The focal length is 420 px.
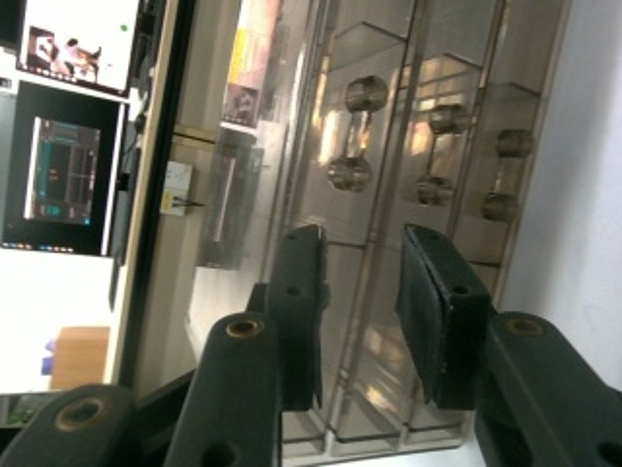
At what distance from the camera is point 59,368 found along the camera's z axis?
12.546ft

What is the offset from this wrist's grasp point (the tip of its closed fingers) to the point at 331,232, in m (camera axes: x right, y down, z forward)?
(-0.005, -0.008, 0.029)

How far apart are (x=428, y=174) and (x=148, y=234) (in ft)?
4.320

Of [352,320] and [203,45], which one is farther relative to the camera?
[203,45]

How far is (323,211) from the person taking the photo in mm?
131

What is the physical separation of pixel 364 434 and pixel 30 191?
199.8cm

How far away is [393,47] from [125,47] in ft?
6.103

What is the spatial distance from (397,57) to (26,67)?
1.899m

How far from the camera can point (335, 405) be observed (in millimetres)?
153

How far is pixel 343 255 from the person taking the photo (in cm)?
14.5

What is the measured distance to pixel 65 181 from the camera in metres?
1.791

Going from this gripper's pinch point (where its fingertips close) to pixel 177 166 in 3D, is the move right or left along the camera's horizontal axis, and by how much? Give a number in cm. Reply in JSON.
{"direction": "left", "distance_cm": 43.2}

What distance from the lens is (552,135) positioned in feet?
0.542

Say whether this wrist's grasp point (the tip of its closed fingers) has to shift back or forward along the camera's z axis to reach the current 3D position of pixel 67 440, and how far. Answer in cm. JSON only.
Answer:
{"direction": "back", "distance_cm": 6.1}

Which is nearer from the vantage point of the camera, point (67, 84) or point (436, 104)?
point (436, 104)

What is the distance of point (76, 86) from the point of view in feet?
5.464

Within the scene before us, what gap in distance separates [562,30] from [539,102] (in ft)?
0.097

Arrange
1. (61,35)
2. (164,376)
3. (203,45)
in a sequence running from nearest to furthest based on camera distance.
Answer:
(203,45) < (164,376) < (61,35)

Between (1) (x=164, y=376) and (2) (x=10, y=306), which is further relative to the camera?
(2) (x=10, y=306)

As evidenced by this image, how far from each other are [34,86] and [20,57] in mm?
115

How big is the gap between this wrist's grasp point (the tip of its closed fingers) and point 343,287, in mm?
36

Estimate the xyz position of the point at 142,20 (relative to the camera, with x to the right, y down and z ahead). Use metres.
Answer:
(-0.670, -0.849, 1.689)

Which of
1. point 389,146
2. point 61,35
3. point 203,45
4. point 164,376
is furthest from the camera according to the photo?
point 61,35

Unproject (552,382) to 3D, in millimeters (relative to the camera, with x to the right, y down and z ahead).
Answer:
(32, 20, 54)

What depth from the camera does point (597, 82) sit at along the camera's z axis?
152mm

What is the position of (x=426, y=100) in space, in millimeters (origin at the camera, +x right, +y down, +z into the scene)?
(40, -46, 145)

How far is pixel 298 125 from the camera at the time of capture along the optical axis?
4.91 inches
